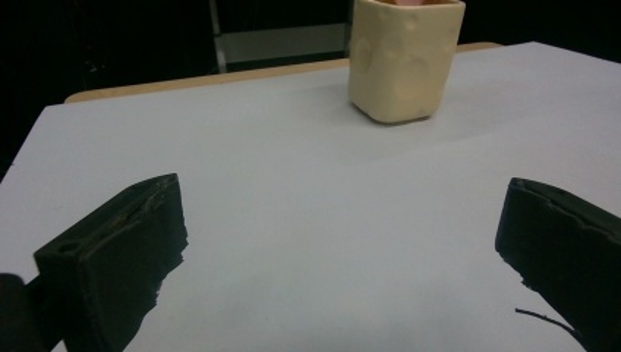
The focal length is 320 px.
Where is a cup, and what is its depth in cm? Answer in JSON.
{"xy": [404, 35], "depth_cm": 27.2}
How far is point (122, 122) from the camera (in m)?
0.331
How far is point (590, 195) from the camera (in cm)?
24.2
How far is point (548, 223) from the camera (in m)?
0.075
